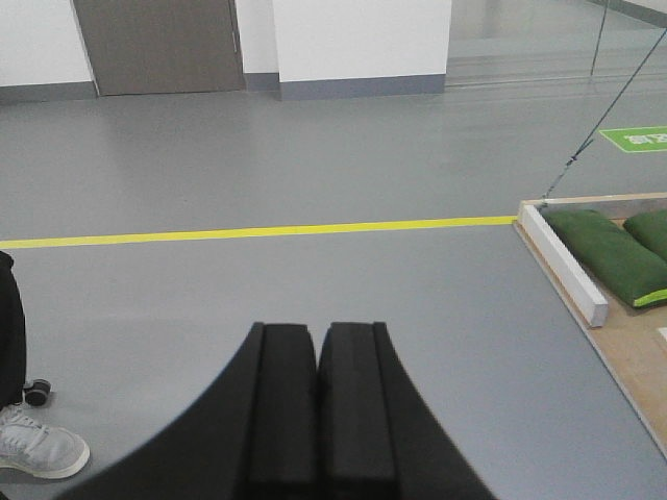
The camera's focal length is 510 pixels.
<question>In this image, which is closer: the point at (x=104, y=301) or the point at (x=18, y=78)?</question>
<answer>The point at (x=104, y=301)</answer>
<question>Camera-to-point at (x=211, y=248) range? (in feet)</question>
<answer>Approx. 5.8 feet</answer>
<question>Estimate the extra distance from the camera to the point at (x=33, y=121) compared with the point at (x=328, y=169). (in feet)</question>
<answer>Approx. 2.5 feet</answer>
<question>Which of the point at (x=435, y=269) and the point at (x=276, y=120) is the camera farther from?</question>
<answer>The point at (x=276, y=120)</answer>
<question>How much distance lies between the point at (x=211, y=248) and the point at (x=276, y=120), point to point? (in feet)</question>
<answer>Approx. 4.0 feet</answer>
